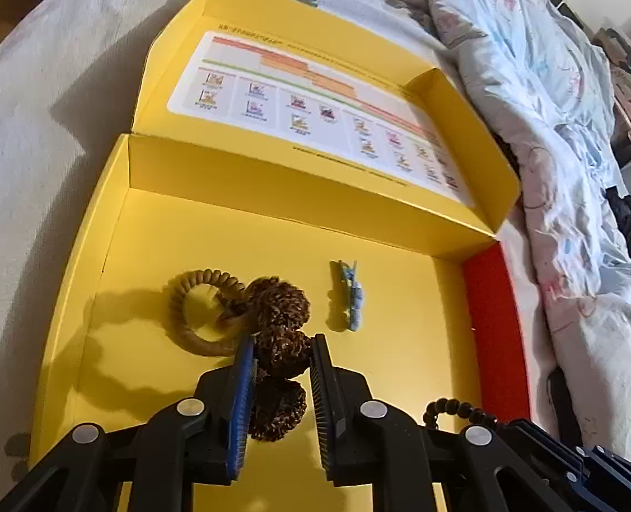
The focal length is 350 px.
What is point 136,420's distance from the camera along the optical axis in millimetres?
162

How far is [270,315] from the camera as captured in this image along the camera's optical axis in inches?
4.83

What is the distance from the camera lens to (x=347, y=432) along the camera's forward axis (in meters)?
0.08

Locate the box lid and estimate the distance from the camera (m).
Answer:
(304,100), 0.281 m

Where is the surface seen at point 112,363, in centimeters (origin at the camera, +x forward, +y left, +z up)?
(17.0, 11.7, -6.4)

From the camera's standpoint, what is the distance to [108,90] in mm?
225

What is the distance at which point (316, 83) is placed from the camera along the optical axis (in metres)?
0.31

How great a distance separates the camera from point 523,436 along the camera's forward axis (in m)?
0.13

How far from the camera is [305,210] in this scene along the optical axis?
26.2 cm

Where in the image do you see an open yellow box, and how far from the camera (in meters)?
[388,369], 0.246 meters

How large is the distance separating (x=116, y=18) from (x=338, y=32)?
0.27m

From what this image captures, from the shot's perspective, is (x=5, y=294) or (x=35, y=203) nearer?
(x=5, y=294)

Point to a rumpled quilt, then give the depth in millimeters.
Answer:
(528,78), 734 millimeters

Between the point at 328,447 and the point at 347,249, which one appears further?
the point at 347,249

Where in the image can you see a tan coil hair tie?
[186,310]

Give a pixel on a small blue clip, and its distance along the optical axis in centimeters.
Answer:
(351, 299), 24.6 centimeters

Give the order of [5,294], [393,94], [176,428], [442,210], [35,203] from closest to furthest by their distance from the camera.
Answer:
1. [176,428]
2. [5,294]
3. [35,203]
4. [442,210]
5. [393,94]

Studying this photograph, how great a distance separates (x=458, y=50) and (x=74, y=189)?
706 millimetres

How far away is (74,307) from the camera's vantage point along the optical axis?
0.471 ft

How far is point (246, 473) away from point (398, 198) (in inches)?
8.59

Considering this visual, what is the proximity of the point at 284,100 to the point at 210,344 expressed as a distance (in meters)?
0.20

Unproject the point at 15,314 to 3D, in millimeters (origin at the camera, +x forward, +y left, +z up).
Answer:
(145, 175, -35)
